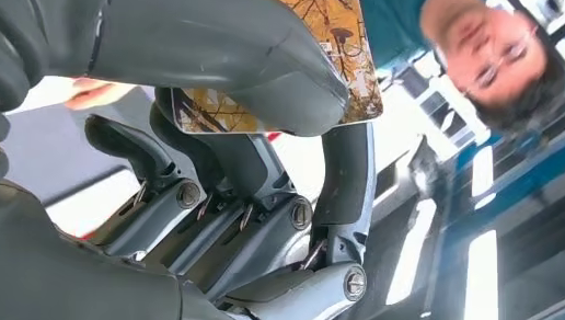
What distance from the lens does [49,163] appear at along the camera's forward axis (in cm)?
311.0

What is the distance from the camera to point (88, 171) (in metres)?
3.709

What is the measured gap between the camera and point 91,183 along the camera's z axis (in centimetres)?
398.6

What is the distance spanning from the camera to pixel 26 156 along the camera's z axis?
2792 mm

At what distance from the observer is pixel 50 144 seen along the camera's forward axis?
114.73 inches
